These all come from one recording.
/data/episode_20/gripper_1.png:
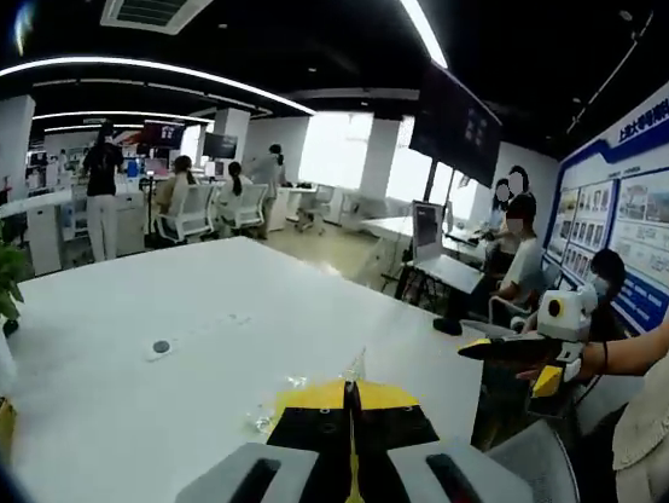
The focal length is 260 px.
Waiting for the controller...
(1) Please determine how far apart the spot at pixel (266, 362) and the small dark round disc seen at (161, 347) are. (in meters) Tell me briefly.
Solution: 0.24 meters
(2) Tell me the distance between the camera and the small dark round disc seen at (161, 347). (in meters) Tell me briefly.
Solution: Depth: 0.43 meters.
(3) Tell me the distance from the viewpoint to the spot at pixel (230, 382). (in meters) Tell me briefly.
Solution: About 0.40 meters from the camera.
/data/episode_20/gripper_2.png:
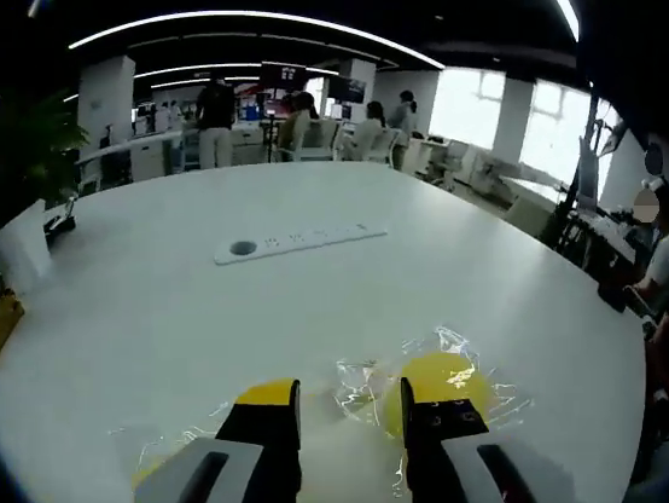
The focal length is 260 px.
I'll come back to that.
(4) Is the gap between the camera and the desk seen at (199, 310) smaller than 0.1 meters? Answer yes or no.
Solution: no
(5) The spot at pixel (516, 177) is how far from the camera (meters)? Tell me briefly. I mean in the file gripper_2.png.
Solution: 3.70 meters or so.
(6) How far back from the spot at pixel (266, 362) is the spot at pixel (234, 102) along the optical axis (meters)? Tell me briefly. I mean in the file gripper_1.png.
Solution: Looks like 4.78 meters.
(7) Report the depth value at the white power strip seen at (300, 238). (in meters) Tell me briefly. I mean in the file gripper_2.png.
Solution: 0.41 meters.
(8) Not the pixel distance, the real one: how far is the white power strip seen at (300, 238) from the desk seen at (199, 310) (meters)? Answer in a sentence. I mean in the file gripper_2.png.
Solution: The distance is about 0.20 meters.
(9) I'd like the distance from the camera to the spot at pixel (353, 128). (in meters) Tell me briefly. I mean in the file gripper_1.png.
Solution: Somewhere near 5.33 meters.
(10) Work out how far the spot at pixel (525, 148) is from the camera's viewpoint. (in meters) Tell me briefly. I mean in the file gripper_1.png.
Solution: About 3.44 meters.
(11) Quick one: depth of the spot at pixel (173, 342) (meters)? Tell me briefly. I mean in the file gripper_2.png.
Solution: Roughly 0.21 meters from the viewpoint.
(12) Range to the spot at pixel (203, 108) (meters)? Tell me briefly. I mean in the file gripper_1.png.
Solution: Looks like 5.69 meters.
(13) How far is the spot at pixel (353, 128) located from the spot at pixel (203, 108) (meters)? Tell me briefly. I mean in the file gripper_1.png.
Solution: Close to 4.32 meters.
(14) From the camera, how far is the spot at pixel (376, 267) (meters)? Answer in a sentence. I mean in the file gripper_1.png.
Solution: The camera is 3.65 meters from the spot at pixel (376, 267).
